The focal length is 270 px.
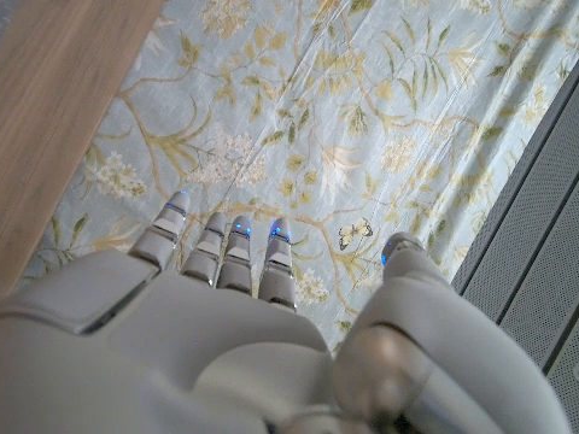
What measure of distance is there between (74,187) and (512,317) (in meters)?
1.581

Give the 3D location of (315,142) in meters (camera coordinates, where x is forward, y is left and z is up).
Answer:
(0.556, -0.048, 0.138)

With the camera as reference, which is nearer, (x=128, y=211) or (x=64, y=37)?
(x=64, y=37)

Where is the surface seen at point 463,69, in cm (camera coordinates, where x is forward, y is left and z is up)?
(64.4, -37.6, 29.8)

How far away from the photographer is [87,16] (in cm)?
27.9

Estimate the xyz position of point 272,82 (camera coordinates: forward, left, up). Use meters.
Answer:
(0.515, 0.037, 0.235)

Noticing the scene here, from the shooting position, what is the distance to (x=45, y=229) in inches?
16.19

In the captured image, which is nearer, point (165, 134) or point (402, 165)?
point (165, 134)

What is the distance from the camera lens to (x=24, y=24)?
0.210m

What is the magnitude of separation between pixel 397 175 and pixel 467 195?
0.641 ft

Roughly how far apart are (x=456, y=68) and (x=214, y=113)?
536 millimetres

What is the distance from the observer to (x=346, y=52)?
556 millimetres

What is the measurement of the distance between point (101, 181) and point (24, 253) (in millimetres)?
157

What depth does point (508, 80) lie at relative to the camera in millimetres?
681

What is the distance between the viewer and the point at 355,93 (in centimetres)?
57.1

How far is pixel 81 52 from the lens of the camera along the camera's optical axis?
0.294 meters

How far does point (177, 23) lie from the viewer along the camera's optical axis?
45.4 centimetres

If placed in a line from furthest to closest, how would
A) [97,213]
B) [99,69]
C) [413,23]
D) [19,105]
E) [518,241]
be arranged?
[518,241], [413,23], [97,213], [99,69], [19,105]

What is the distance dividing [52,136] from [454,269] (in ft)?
2.726

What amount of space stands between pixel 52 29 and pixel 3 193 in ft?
0.587

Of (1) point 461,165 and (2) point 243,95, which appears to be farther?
(1) point 461,165

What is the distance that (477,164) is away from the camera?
68.6cm

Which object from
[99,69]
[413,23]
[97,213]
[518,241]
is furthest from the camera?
[518,241]
